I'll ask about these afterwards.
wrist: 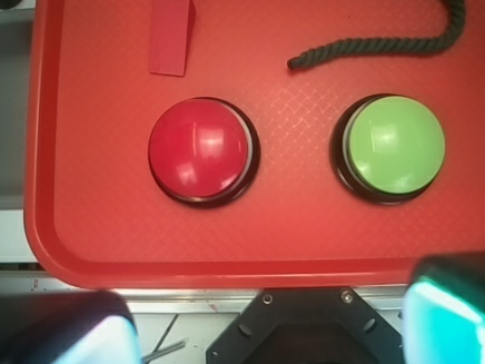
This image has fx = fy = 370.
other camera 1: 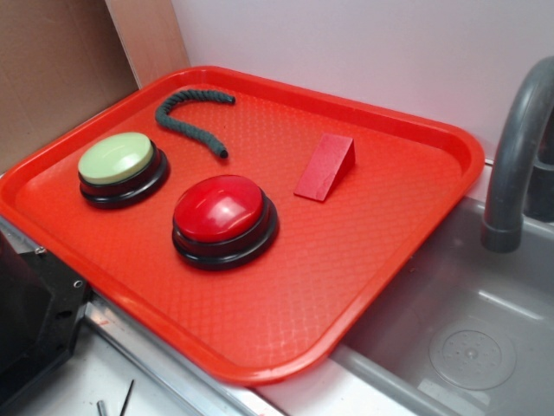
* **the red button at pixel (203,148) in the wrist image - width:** 0.080 metres
